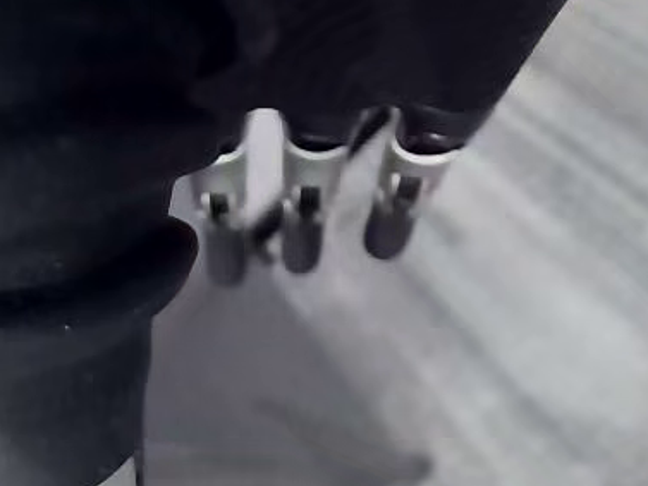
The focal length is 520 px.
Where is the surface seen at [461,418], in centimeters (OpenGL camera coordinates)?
(16.6, -21.2, -62.6)

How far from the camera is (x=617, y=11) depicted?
0.757 metres

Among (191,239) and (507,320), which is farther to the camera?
(507,320)

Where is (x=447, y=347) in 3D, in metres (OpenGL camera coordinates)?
(0.156, -0.134, -0.668)

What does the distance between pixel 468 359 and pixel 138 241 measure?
0.638 meters

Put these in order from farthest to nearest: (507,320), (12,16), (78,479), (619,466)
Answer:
(507,320) > (619,466) > (78,479) > (12,16)

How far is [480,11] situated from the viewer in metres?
0.077

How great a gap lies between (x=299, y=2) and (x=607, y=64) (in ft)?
2.564

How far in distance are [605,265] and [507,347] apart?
0.140 meters

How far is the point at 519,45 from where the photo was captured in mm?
87

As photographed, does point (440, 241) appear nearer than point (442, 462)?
No

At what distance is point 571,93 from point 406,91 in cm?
73.3

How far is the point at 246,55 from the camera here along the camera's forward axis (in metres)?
0.063

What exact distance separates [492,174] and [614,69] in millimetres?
184

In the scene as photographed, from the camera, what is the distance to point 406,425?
64.8 cm

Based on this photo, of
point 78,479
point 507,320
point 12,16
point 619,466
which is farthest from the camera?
point 507,320

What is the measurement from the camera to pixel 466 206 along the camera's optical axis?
0.738 meters

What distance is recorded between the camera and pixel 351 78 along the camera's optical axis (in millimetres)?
84

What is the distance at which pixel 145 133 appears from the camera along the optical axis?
55 millimetres

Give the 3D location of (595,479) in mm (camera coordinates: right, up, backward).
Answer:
(283, -248, -545)

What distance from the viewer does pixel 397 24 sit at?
7.6cm

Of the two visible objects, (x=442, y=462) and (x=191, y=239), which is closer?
(x=191, y=239)
